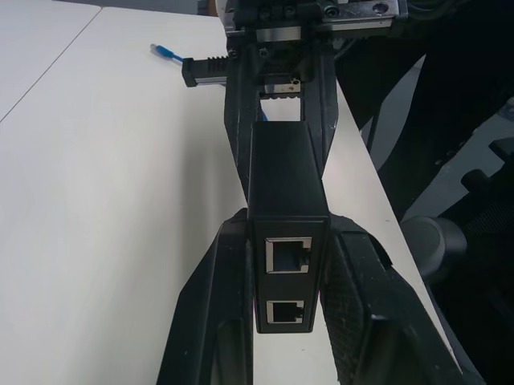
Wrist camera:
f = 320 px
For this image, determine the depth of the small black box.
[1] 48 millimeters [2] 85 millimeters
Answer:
[2] 85 millimeters
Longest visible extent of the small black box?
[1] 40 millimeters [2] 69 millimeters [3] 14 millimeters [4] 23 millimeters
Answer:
[2] 69 millimeters
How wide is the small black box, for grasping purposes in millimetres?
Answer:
19 millimeters
